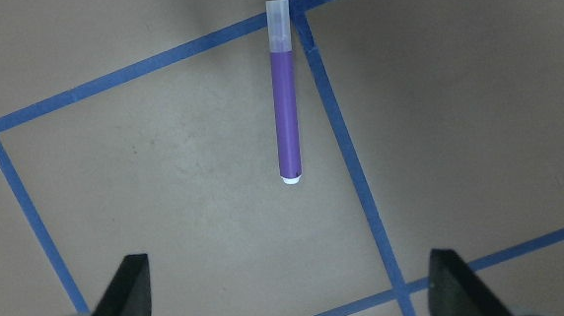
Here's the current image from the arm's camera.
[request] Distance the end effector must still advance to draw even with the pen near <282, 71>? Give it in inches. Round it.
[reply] Close to 6 in.
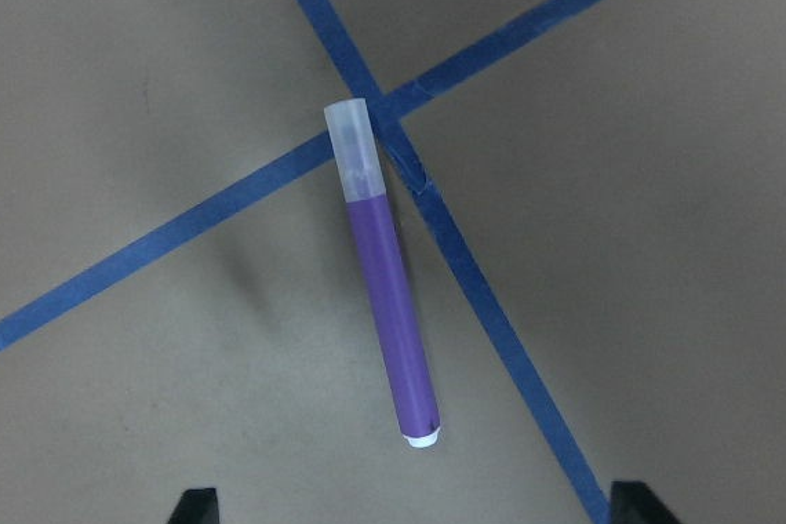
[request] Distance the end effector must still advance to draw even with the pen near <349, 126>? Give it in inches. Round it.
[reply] Close to 3 in.
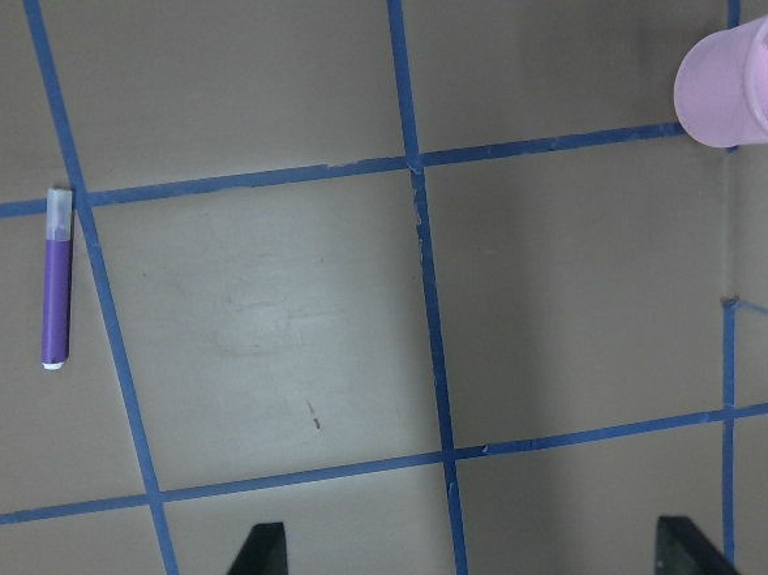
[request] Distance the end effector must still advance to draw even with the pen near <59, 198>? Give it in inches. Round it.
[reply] Close to 11 in.
